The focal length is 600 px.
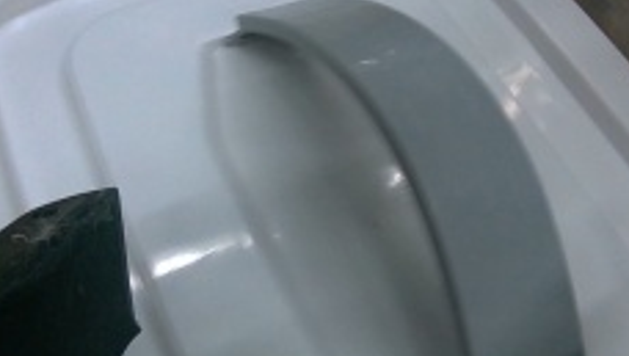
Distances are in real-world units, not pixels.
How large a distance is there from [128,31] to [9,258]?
0.118m

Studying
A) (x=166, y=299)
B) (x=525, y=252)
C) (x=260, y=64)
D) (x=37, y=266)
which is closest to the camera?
(x=37, y=266)

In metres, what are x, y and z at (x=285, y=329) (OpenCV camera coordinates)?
(-0.006, 0.034, 0.135)

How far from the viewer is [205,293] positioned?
0.456ft

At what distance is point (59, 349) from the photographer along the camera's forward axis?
0.072m

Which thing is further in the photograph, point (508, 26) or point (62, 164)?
point (508, 26)

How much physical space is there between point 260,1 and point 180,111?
44 millimetres

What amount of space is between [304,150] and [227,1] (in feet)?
0.181

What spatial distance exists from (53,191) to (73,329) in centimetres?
8.5

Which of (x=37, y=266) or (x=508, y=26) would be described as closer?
(x=37, y=266)

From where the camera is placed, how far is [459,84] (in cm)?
11.2

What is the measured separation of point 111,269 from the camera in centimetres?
8.2

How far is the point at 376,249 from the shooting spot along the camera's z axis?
0.474ft

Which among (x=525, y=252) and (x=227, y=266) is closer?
(x=525, y=252)

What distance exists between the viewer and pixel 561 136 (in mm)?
160

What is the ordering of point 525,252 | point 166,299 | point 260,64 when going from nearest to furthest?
point 525,252 < point 166,299 < point 260,64

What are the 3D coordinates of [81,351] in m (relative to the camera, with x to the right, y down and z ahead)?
(-0.029, 0.022, 0.076)

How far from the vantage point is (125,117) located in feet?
0.526

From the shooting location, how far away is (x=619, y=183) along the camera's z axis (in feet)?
0.504

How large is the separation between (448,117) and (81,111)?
0.101 metres

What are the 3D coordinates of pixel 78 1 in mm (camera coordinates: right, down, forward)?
(-67, -51, 179)

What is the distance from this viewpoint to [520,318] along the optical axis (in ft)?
0.326

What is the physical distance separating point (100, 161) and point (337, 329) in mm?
73
